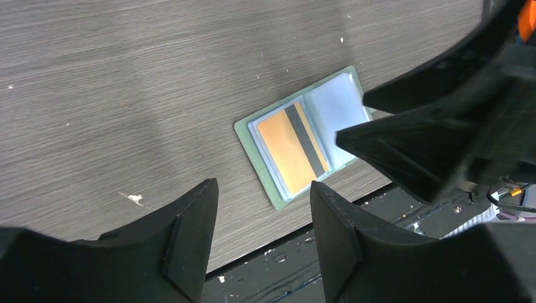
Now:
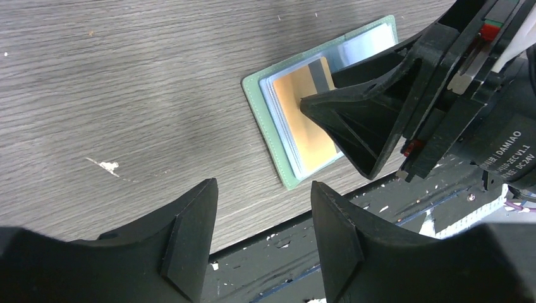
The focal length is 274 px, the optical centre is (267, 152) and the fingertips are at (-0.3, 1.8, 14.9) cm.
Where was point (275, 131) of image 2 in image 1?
[262, 163]
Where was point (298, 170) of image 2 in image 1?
[284, 194]
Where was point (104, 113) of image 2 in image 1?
[131, 159]
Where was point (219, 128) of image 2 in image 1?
[217, 163]
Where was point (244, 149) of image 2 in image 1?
[239, 179]
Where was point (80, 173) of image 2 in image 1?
[114, 205]
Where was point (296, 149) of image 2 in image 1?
[281, 176]
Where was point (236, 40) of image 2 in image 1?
[226, 96]
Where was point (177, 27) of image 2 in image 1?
[181, 92]
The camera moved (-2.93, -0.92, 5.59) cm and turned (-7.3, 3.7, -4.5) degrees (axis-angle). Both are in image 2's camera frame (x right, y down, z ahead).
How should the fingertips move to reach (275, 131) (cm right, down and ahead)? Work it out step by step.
Match in image 1: (262, 163)
Lens distortion: small
With the camera's turn undone = (262, 163) rotated by (7.3, -3.7, 4.5) degrees = (245, 127)
Shift in x = 245 - 275 = -30 px
Pixels from centre = 245 - 267 = -22 px
Depth = (focal length × move right - pixels from centre × move ahead) / shift = (274 × (-2.93) - (-22) × 5.59) / (-30) = (-802.82 - (-122.98)) / (-30) = -679.84 / (-30) = 22.7 cm
Right of the camera = (x - centre x) × depth / focal length = (275 - 267) × 22.7 / 274 = 0.7 cm
Down from the camera = (y - centre y) × depth / focal length = (131 - 152) × 22.7 / 274 = -1.7 cm
From the fingertips = (right, down, depth) - fingertips = (0.7, -1.7, 22.7) - (-0.3, 1.8, 14.9) = (1.0, -3.5, 7.8) cm
Between the fingers? no
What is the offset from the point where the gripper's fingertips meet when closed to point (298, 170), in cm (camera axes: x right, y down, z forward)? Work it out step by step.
Match in image 1: (284, 194)
Lens distortion: small
With the camera's turn undone = (284, 194) rotated by (7.3, -3.7, 4.5) degrees = (264, 159)
Shift in x = 264 - 298 = -34 px
Pixels from centre = 264 - 267 = -3 px
Depth = (focal length × move right - pixels from centre × move ahead) / shift = (274 × (-2.93) - (-3) × 5.59) / (-34) = (-802.82 - (-16.77)) / (-34) = -786.05 / (-34) = 23.1 cm
Right of the camera = (x - centre x) × depth / focal length = (298 - 267) × 23.1 / 274 = 2.6 cm
Down from the camera = (y - centre y) × depth / focal length = (170 - 152) × 23.1 / 274 = 1.5 cm
From the fingertips = (right, down, depth) - fingertips = (2.6, 1.5, 23.1) - (-0.3, 1.8, 14.9) = (2.9, -0.3, 8.2) cm
Between the fingers? no
